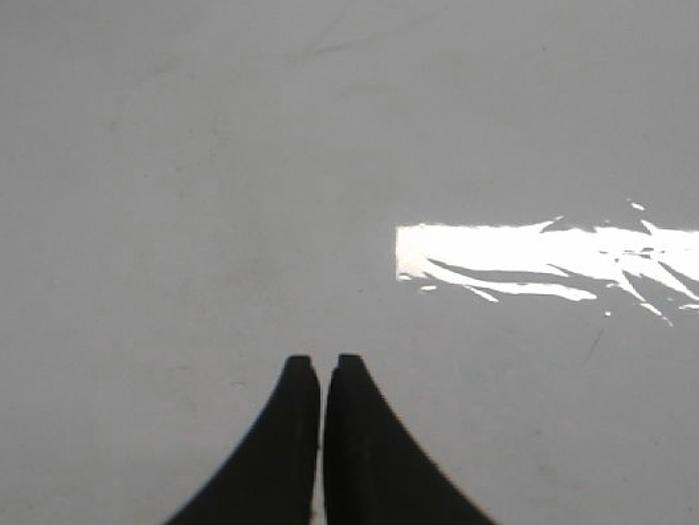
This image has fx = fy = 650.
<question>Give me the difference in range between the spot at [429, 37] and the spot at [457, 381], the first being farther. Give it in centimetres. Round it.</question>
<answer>7</answer>
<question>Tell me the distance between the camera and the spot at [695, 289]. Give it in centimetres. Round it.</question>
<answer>26</answer>
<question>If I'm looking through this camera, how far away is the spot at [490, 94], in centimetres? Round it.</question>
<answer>30</answer>
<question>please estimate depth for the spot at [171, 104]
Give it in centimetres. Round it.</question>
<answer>30</answer>
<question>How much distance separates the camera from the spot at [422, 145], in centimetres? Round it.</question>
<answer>29</answer>
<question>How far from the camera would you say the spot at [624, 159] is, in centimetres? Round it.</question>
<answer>28</answer>
